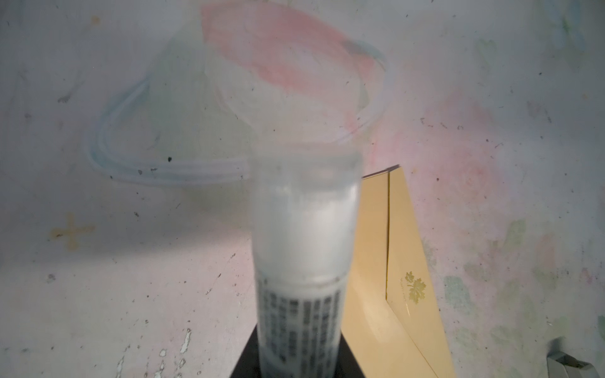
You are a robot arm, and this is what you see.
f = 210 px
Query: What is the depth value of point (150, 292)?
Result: ~0.157 meters
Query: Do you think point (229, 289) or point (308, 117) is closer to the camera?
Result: point (229, 289)
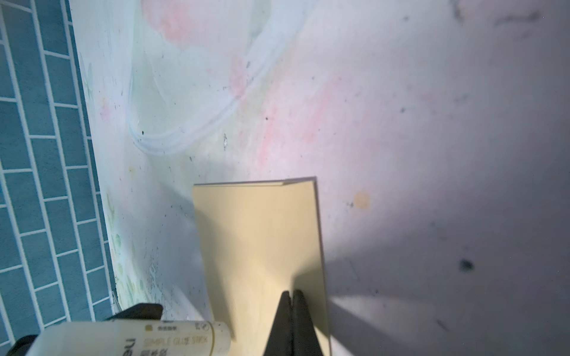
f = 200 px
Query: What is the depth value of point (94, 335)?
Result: ~0.089 meters
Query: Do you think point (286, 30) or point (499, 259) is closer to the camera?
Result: point (499, 259)
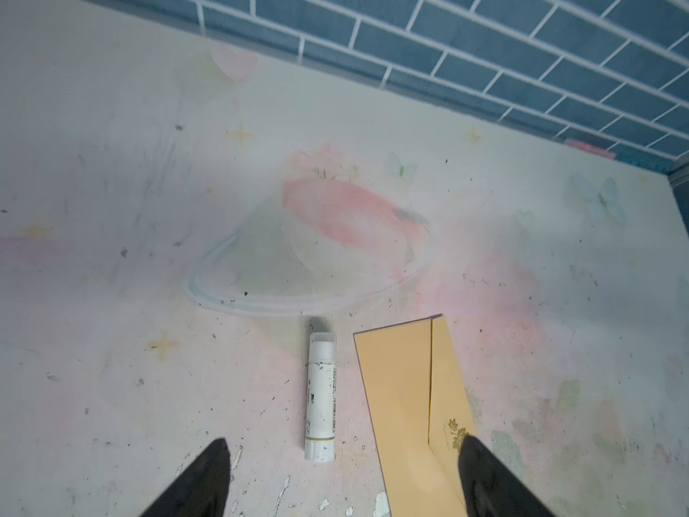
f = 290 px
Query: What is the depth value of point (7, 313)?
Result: ~0.215 meters
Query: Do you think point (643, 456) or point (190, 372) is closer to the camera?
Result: point (190, 372)
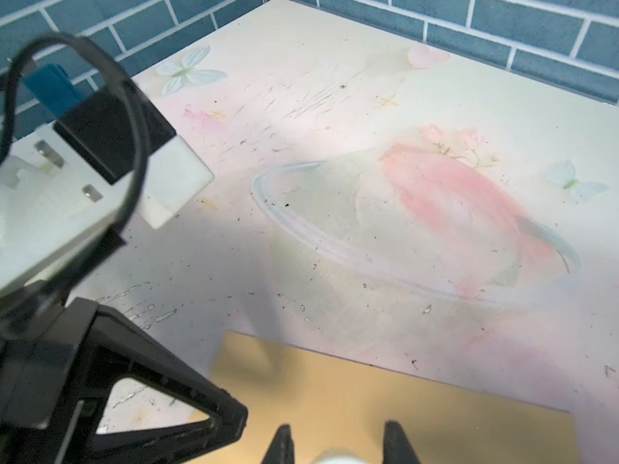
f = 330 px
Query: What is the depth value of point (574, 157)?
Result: ~0.278 meters
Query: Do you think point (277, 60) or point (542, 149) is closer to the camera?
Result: point (542, 149)
